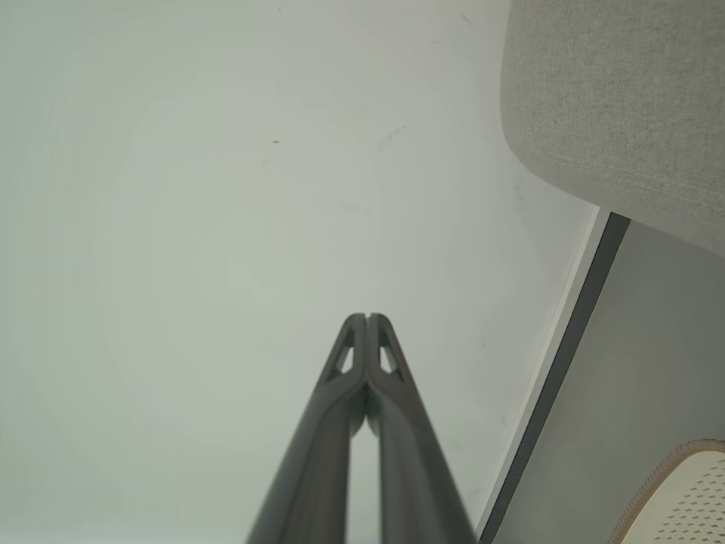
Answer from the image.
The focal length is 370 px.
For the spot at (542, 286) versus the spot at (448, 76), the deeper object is the spot at (542, 286).
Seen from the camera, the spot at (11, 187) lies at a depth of 55.8 centimeters.
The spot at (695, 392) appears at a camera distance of 47.3 centimeters.
